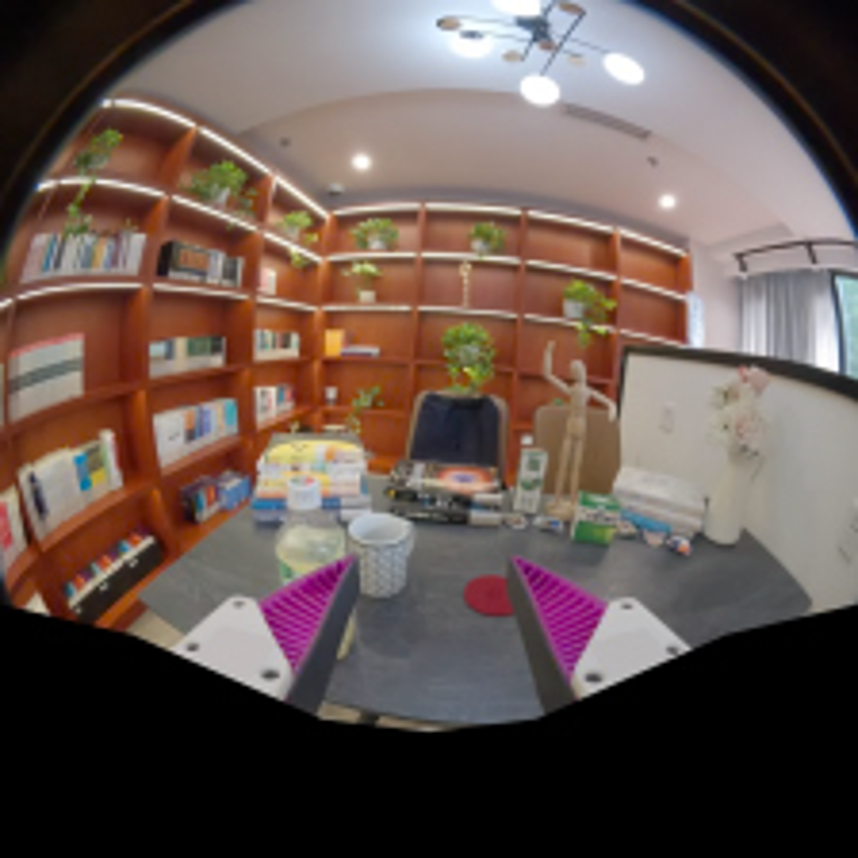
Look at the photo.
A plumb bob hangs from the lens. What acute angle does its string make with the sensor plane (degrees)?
About 14 deg.
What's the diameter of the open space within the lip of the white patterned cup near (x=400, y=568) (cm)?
About 6.9 centimeters.
